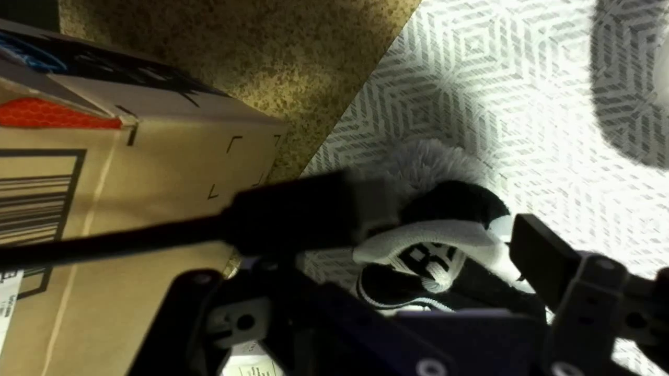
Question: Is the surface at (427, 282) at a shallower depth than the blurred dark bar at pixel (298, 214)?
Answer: no

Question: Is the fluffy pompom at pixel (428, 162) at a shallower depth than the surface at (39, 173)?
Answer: no

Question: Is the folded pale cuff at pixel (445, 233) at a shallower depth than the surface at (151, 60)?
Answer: yes

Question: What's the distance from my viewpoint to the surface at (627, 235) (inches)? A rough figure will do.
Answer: 11in

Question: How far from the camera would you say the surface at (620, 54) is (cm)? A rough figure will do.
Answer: 28cm

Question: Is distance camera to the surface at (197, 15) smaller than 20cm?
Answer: no

